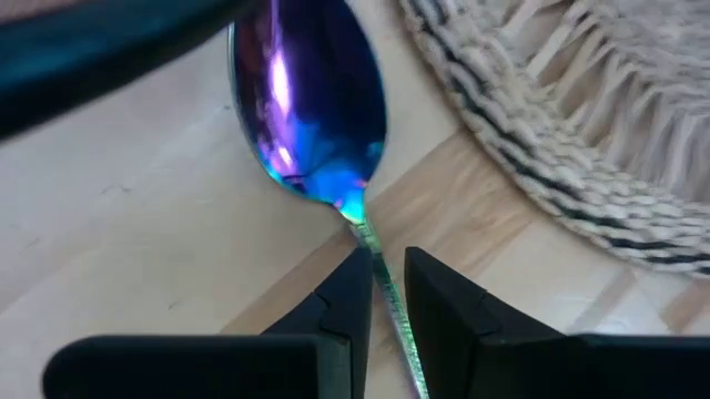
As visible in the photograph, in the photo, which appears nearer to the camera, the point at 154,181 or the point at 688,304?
the point at 154,181

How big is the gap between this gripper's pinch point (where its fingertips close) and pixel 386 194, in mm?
23

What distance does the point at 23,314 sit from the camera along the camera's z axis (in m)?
0.094

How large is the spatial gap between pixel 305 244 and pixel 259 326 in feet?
0.093

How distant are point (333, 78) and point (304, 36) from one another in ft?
0.045

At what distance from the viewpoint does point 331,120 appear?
0.104 m

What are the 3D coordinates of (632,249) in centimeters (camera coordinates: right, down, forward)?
(10.9, 1.9, 14.1)

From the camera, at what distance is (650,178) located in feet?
0.461

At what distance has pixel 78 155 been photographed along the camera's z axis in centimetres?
9.6

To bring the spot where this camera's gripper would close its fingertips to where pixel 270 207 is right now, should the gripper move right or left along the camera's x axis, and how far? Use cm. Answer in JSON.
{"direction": "left", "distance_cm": 3.6}

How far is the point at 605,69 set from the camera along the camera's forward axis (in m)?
0.134

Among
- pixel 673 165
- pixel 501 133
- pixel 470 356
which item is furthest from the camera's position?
pixel 673 165

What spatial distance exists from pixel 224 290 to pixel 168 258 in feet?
0.060

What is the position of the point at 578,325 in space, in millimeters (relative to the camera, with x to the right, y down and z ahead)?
(85, 47, 137)

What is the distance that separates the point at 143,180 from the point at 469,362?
9.4cm

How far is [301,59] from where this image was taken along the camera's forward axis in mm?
100

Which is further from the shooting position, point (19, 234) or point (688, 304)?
point (688, 304)

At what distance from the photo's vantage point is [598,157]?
13.3 centimetres

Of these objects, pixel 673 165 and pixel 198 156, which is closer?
pixel 198 156

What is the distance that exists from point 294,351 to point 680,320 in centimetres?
18.7

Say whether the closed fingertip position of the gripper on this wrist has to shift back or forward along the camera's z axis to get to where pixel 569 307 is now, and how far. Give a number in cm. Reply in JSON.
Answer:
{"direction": "forward", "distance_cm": 2.6}

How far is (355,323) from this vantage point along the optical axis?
0.207 ft

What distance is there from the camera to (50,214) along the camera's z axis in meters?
0.095

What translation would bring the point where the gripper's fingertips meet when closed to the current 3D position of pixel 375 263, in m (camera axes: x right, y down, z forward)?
(-0.004, 0.000, 0.006)

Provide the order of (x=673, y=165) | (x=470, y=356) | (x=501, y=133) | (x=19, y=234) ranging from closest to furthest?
(x=470, y=356) → (x=19, y=234) → (x=501, y=133) → (x=673, y=165)

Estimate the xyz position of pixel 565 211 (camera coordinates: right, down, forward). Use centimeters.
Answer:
(7.6, 0.3, 13.1)

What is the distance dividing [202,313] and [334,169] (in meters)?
0.057
